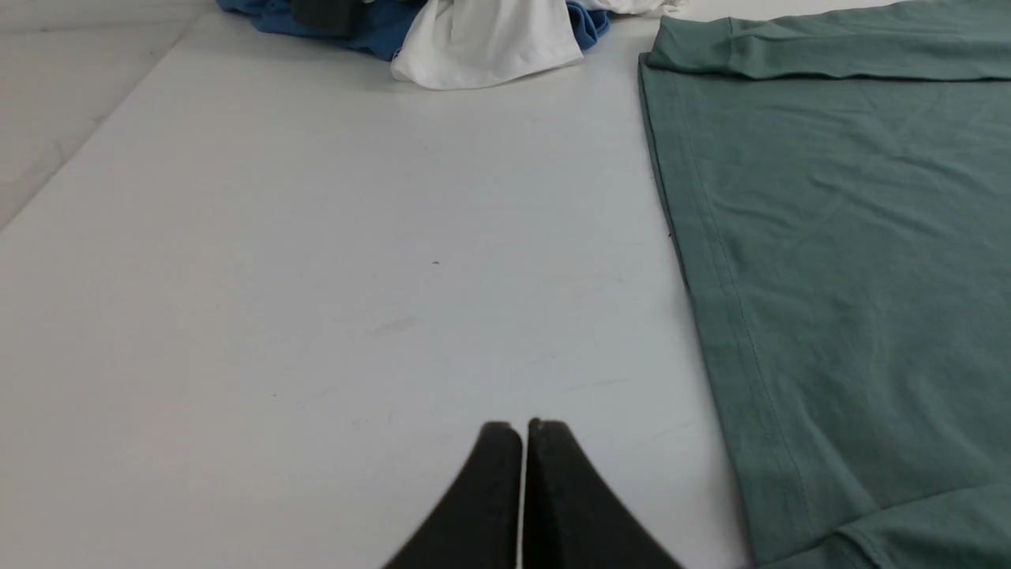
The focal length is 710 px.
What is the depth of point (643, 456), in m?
0.274
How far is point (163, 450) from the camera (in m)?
0.294
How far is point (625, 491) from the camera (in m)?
0.263
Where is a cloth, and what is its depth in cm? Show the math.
Pixel: (482, 42)
Opposite edges: (404, 45), (577, 45)
Span in the image = 577 - 404 = 173 px
Physical span ≈ 13.0 cm
Distance from the camera = focal length · physical span / span in the image = 710 · 13.0 / 173 = 53.4 cm
